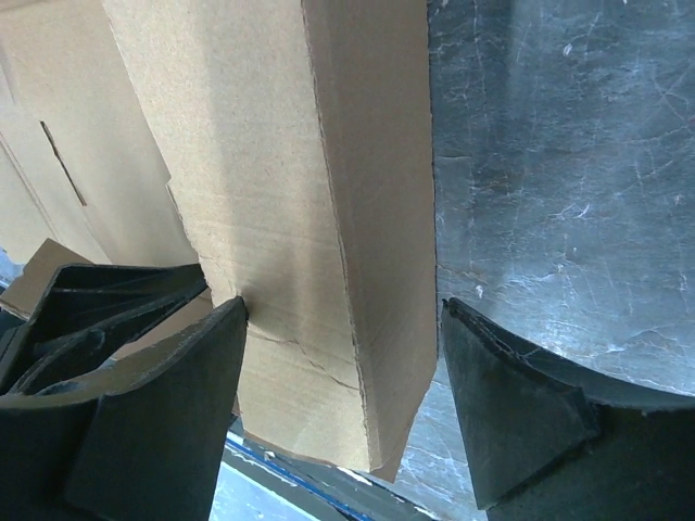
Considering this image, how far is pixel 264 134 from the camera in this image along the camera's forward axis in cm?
10.4

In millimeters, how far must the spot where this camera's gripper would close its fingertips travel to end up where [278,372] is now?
33

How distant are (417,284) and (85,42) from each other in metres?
0.202

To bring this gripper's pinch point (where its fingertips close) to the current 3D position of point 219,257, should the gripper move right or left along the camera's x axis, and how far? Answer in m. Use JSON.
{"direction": "left", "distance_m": 0.040}

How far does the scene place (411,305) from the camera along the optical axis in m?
0.155

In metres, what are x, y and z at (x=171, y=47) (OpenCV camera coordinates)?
(-0.044, -0.053, 0.104)

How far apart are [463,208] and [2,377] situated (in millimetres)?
175

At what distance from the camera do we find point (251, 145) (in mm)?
108

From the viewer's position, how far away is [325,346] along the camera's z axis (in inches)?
5.30

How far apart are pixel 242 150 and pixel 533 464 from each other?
9.6 centimetres

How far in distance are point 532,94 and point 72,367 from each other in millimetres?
194

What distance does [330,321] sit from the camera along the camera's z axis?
0.419ft

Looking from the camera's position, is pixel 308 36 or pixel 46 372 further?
pixel 46 372

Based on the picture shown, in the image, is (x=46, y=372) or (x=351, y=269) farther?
(x=46, y=372)

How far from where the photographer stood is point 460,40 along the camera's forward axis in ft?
0.422

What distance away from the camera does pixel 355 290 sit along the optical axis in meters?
0.119

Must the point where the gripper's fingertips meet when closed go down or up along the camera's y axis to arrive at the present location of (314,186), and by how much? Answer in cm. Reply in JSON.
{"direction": "up", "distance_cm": 3.6}

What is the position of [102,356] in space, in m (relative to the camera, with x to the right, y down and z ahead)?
(-0.106, 0.041, 0.182)

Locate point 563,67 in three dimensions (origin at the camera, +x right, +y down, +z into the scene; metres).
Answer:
(0.062, -0.055, 0.120)

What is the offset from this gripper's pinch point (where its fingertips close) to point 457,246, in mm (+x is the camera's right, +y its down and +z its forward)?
(46, -23, 20)

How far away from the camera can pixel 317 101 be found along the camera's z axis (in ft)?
0.305

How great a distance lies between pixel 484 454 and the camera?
10.5 centimetres

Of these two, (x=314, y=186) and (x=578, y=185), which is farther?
(x=578, y=185)

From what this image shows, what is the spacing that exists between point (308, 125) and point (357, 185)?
20mm

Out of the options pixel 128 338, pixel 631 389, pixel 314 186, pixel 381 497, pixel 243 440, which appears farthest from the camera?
pixel 243 440

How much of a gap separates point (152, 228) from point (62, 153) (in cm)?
7.9

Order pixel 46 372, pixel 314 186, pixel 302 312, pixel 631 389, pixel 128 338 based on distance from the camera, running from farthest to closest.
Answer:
pixel 128 338 → pixel 46 372 → pixel 302 312 → pixel 314 186 → pixel 631 389
